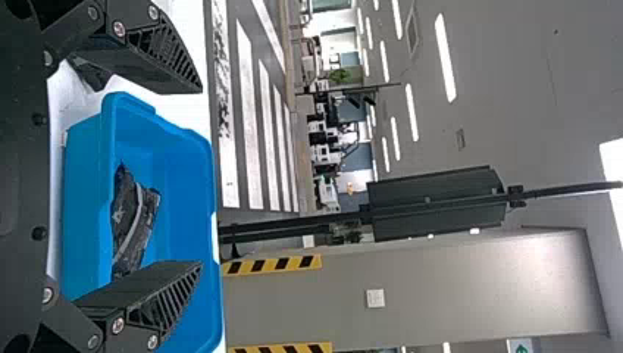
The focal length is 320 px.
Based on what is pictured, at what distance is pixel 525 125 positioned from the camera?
286.4 cm

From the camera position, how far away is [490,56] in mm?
3383

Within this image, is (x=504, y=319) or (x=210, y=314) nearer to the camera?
(x=210, y=314)

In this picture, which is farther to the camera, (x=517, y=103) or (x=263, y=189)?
(x=263, y=189)

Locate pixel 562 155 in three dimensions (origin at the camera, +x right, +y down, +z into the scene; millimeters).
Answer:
(1872, -151, 2411)

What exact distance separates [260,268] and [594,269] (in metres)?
2.377

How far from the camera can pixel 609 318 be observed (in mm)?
2133

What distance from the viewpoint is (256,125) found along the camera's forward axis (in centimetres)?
411.6

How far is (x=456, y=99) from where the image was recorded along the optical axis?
176.58 inches

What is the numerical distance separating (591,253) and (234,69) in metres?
3.509

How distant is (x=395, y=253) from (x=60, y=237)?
7.499 feet

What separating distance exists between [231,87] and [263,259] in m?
1.805

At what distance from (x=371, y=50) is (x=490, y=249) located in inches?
254.86

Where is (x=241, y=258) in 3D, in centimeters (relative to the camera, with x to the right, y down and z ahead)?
(-65.4, 72.7, 278.7)

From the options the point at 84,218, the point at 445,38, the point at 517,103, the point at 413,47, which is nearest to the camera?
the point at 84,218

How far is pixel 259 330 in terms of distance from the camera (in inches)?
94.22

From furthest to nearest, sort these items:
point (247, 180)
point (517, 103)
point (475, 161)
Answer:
point (475, 161), point (247, 180), point (517, 103)

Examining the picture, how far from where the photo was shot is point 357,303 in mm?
2354

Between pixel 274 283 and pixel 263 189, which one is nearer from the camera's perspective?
pixel 274 283

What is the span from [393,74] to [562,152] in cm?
570.1

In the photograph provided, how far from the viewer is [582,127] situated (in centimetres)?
217.8

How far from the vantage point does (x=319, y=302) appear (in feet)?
7.817

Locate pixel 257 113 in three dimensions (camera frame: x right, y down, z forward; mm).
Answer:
(-780, -811, 4245)
